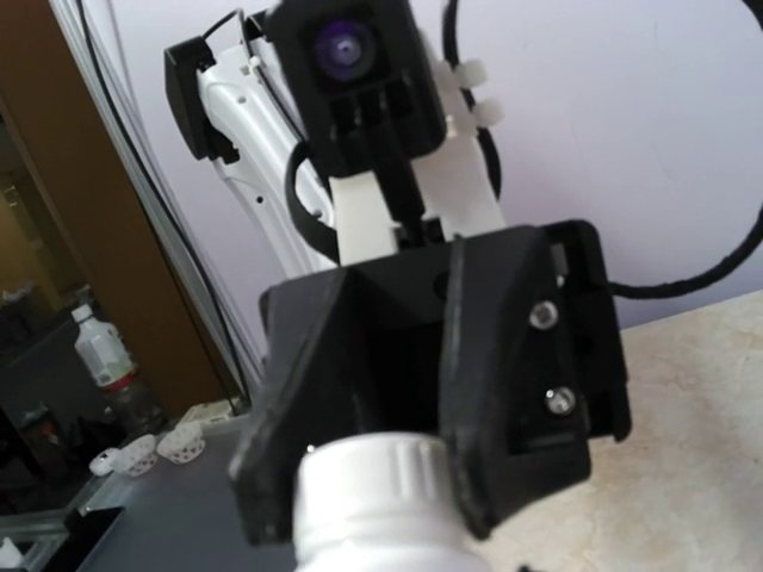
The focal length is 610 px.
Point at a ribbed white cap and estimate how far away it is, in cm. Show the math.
Location: (380, 486)
Edge pixels: (367, 436), (379, 542)
Span in pixels = sqrt((379 - 367)^2 + (542 - 436)^2) = 107 px
True span: about 1.6 cm
Depth = focal length * true span / span in pixels = 610 * 1.6 / 107 = 9.1 cm
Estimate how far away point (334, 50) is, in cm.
14.3
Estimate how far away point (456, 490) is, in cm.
8.7
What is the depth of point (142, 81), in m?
0.71
